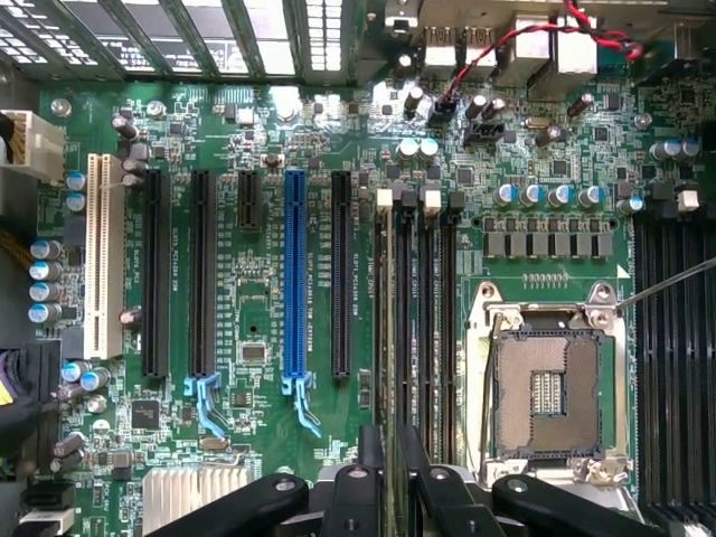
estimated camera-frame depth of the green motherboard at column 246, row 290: 7.9 inches
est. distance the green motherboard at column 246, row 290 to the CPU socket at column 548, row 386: 5.8 inches
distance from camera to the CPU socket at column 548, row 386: 8.0 inches
